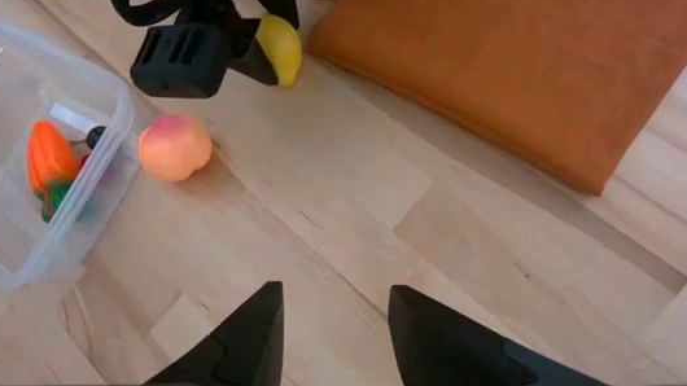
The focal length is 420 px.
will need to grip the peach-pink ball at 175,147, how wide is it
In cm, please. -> It's about 5.2 cm across.
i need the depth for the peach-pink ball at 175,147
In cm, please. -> I'd say 30.1 cm.
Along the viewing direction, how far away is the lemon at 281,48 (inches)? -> 12.2 in.
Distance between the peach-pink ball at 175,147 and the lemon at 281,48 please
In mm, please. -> ~106 mm
